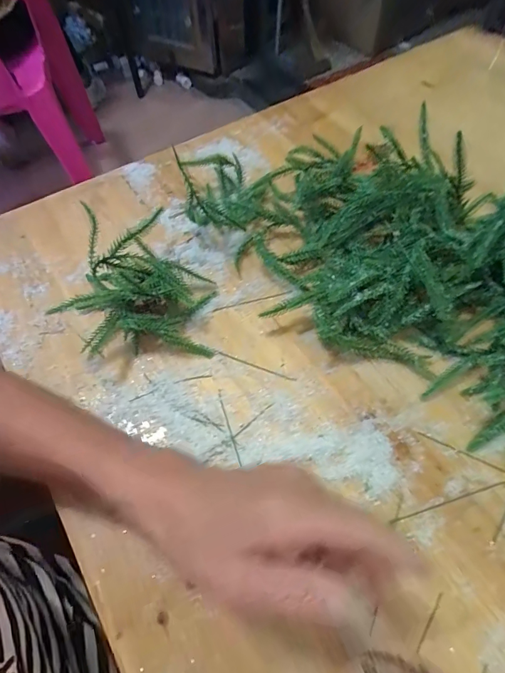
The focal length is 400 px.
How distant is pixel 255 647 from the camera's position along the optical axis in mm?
263

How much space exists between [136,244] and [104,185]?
0.491ft

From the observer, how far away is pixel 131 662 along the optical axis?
259 millimetres

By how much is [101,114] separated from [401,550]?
2.452 meters

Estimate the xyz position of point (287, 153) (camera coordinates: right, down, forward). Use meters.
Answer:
(0.045, -0.235, 0.515)

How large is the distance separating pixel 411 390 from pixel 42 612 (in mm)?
329

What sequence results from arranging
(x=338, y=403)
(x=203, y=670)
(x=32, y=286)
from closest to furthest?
(x=203, y=670) → (x=338, y=403) → (x=32, y=286)

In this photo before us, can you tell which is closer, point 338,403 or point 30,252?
point 338,403

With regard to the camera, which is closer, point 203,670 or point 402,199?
point 203,670

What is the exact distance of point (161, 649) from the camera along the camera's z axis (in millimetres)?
262

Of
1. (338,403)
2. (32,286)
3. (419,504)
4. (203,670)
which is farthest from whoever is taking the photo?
(32,286)

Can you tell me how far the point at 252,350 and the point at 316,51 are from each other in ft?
7.694

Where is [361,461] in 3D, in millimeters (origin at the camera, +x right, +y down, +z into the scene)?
(87, 100, 320)

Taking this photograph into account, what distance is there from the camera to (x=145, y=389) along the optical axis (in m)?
0.354

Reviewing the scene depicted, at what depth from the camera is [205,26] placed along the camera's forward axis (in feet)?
5.533

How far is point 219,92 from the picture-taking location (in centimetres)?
203.2

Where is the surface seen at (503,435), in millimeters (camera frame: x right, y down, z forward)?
(205, 81, 328)

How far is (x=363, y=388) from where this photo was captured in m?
0.355

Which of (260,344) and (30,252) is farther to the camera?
(30,252)

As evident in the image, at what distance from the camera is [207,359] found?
0.369 metres

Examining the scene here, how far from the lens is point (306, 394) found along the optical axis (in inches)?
13.84

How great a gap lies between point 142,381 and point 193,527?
0.595 feet

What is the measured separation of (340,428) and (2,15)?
5.263 feet
